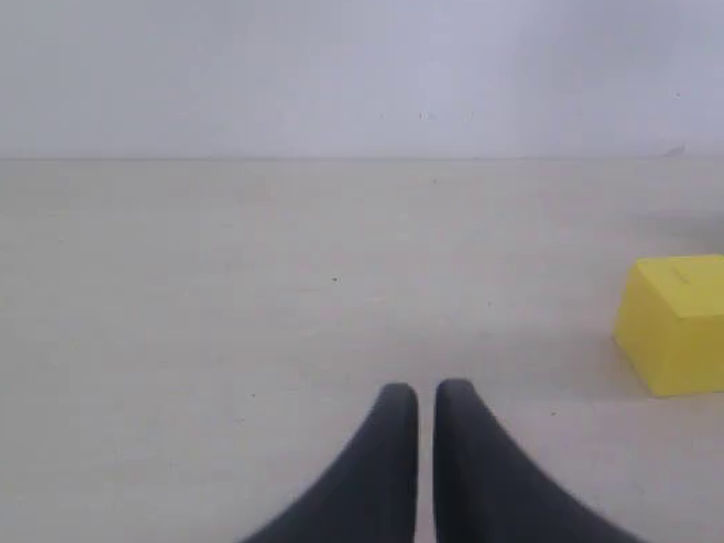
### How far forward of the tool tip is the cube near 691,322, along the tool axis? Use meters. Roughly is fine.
0.23 m.

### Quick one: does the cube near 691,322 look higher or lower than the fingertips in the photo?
Higher.

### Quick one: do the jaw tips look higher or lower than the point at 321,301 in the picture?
Lower.

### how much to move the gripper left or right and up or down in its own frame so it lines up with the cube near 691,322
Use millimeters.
Right 141 mm and down 79 mm.

